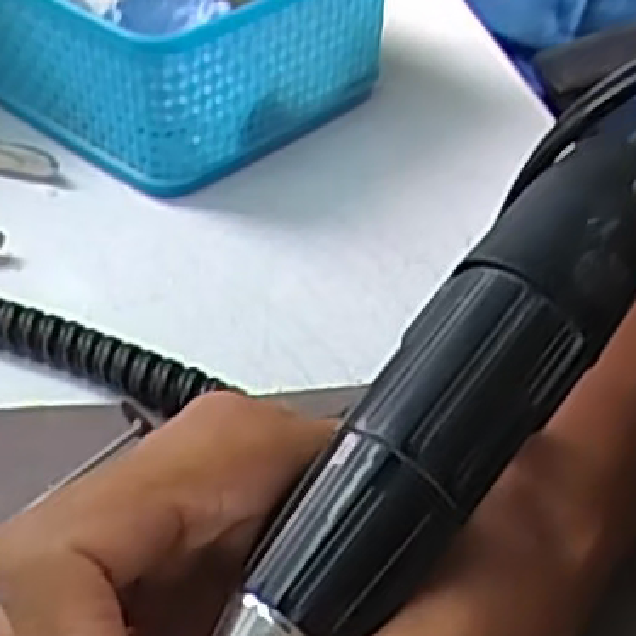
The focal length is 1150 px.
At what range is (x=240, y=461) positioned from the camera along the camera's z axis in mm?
194

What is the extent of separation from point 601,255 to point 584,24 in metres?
0.950

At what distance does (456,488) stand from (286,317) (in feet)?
0.632

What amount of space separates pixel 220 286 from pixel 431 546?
0.212m

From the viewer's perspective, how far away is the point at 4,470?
0.315m

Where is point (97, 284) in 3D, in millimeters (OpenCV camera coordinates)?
(-74, -11, 385)

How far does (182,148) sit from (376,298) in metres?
0.094

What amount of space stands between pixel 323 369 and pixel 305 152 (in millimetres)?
131

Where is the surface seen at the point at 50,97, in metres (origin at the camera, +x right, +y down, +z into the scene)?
(-0.103, -0.084, 0.443)

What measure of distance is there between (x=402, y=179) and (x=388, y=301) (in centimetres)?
8.3

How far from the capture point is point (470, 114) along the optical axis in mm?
491

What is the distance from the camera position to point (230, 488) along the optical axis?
0.627ft

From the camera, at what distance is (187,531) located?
0.189 m

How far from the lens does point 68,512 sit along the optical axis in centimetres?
17.7

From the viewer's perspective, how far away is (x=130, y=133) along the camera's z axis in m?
0.417

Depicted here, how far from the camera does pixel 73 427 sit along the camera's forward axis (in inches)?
13.02

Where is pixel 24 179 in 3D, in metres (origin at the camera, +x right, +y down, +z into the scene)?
(-0.111, -0.052, 0.434)

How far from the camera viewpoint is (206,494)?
0.189 meters
